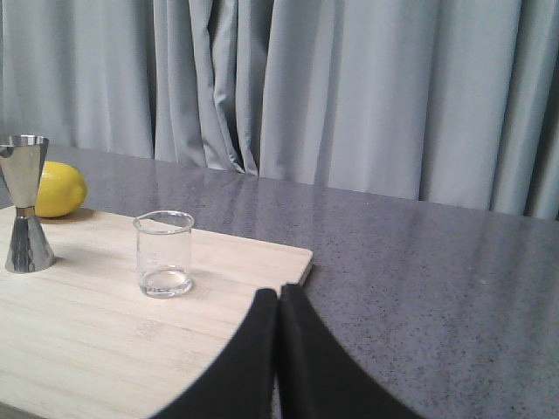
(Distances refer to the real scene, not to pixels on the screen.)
> Compute the norm of the vector from point (162, 234) to point (452, 242). Round it.
roughly 40 centimetres
> How far from the camera would you say point (162, 234) is? Round it.
roughly 34 centimetres
> How far is point (489, 92) from me, looking through this camera? Round it.
roughly 66 centimetres
> Tell me the distance from the viewpoint to point (452, 242). Round it.
roughly 57 centimetres
> What is the distance between the camera and point (145, 359)? Round it.
roughly 28 centimetres
